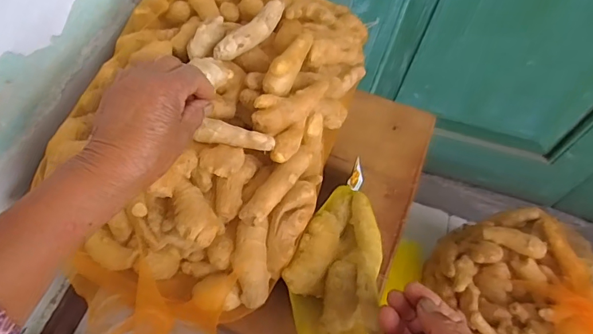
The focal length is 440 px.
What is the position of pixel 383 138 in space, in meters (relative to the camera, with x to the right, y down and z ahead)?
(0.108, -0.038, 0.586)

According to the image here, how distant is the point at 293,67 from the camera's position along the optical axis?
0.46m

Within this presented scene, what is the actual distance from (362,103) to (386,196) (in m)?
0.14

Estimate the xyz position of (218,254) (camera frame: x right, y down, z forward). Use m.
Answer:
(-0.078, 0.085, 0.426)

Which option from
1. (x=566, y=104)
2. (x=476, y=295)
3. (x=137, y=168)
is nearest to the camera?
(x=137, y=168)

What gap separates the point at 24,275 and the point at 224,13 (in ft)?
1.27

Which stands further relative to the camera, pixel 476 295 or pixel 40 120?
pixel 476 295

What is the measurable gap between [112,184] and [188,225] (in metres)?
0.10

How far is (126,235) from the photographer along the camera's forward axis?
443 mm

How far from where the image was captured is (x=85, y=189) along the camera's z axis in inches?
11.04

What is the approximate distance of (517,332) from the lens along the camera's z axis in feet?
2.28

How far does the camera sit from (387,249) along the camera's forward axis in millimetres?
504

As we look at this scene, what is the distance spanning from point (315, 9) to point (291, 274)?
1.006ft

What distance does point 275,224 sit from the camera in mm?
435

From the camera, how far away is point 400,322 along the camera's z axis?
0.36 metres

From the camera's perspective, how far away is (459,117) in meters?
0.94

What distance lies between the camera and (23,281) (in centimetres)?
25.9

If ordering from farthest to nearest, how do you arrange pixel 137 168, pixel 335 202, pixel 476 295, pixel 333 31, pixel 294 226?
pixel 476 295
pixel 333 31
pixel 335 202
pixel 294 226
pixel 137 168

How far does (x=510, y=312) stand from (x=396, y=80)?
439 mm

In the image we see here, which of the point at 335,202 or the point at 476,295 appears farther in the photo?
the point at 476,295

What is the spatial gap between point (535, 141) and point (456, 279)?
392 millimetres

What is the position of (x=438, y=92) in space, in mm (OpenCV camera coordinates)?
(270, -148, 894)

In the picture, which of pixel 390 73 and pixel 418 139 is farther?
pixel 390 73
